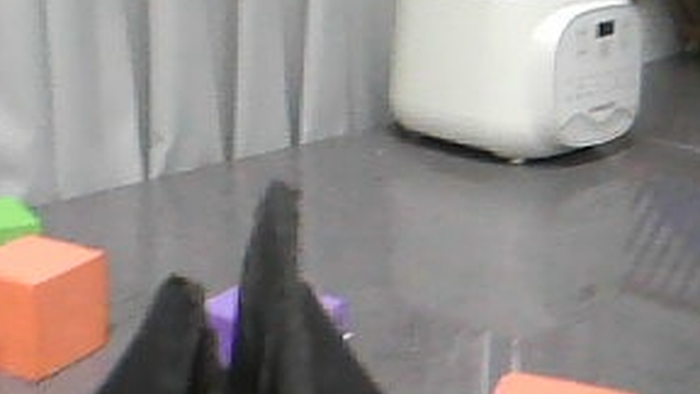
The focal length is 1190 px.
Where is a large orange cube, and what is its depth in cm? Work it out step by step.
Position in the image: (37, 293)
Edge pixels: (32, 237), (32, 378)
Size in pixels = 378 - 237 = 141 px
Real size: about 8.6 cm
Distance = focal length * real size / size in pixels = 1190 * 8.6 / 141 = 72.6 cm
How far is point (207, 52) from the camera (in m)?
1.08
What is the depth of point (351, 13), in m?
1.21
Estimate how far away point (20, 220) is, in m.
0.77
